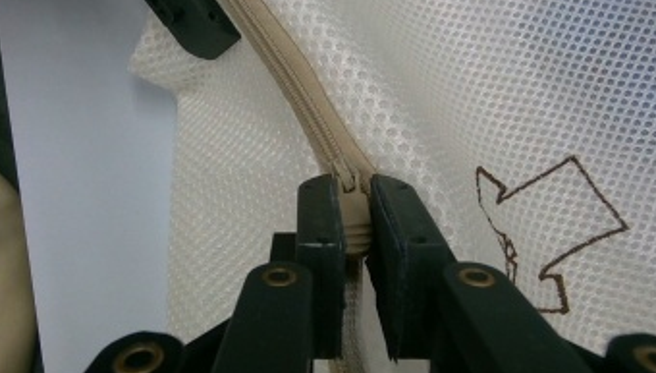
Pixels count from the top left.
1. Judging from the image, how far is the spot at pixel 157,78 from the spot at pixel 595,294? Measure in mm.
Approximately 201 mm
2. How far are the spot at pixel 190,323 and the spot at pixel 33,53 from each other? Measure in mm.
Approximately 158 mm
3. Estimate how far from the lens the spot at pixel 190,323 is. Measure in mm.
Approximately 152 mm
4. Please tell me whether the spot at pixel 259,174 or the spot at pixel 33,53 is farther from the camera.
The spot at pixel 33,53
